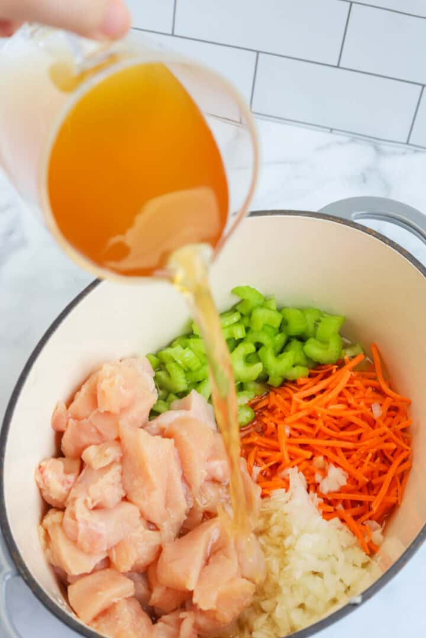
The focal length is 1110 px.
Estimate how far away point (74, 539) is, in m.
0.696
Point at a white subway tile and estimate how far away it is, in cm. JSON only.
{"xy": [335, 97], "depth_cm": 93.2}
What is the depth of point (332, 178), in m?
0.916
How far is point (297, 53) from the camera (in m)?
0.904
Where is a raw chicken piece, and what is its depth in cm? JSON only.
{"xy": [153, 479], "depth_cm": 71.0}
